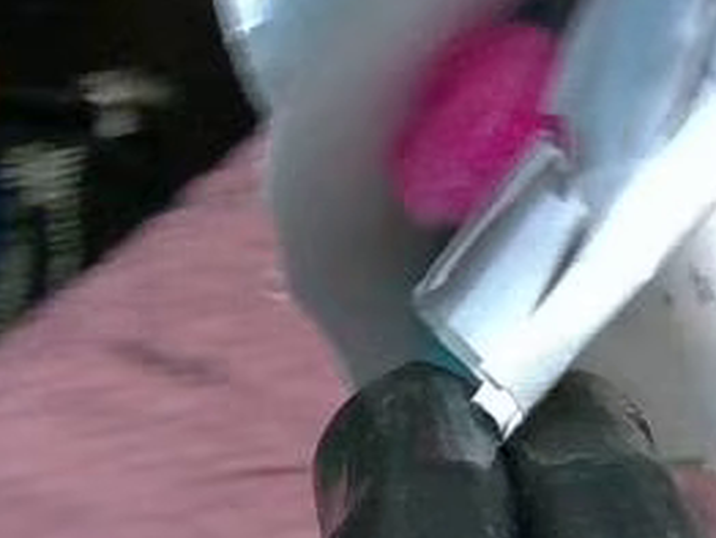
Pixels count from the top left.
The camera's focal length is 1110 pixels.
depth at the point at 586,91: 3.8 inches
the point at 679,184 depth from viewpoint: 3.6 inches
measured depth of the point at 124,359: 32.3 inches
